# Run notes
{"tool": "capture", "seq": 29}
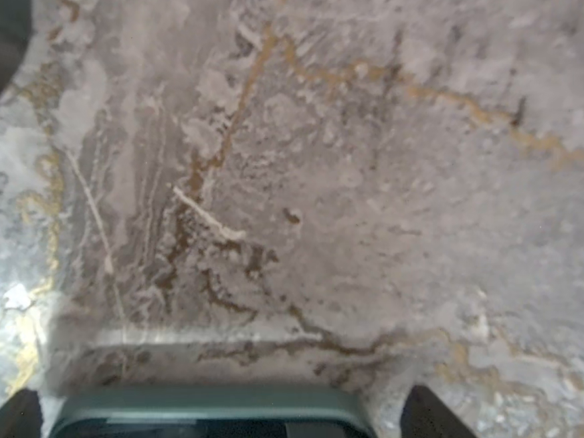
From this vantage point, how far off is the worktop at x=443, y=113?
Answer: 0.092 m
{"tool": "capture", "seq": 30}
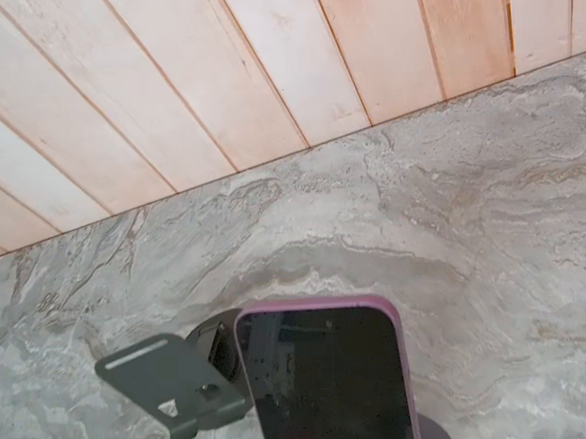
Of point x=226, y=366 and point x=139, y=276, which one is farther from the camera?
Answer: Point x=139, y=276
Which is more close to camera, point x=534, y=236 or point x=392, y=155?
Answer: Point x=534, y=236
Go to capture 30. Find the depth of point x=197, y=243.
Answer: 0.469 m
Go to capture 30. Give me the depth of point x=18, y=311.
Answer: 0.530 m
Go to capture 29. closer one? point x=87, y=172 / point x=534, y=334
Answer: Point x=87, y=172
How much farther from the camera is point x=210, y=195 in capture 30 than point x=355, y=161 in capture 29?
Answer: 0.400 m
